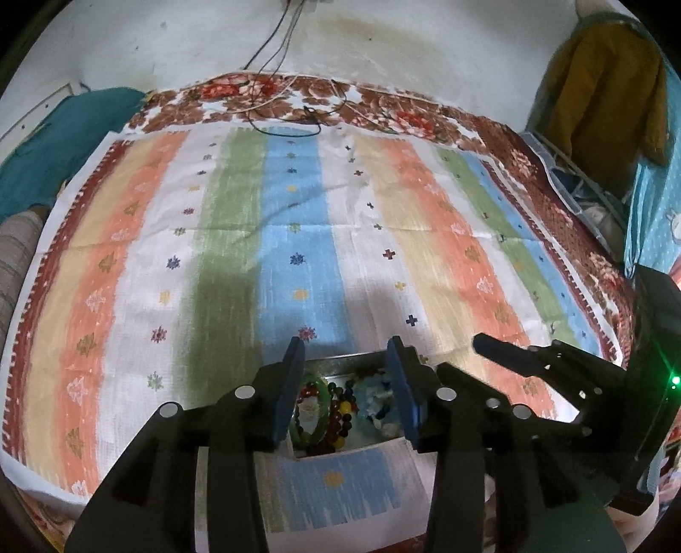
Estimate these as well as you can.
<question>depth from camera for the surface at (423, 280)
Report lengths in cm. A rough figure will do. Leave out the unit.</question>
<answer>40</answer>
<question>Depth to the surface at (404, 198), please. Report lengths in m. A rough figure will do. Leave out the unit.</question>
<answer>0.52</answer>
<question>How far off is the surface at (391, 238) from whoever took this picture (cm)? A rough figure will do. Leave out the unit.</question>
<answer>43</answer>
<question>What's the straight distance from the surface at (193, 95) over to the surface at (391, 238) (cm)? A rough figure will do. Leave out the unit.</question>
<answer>82</answer>
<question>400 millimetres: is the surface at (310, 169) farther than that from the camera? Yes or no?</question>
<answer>yes</answer>
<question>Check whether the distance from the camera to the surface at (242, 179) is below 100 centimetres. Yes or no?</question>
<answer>yes</answer>
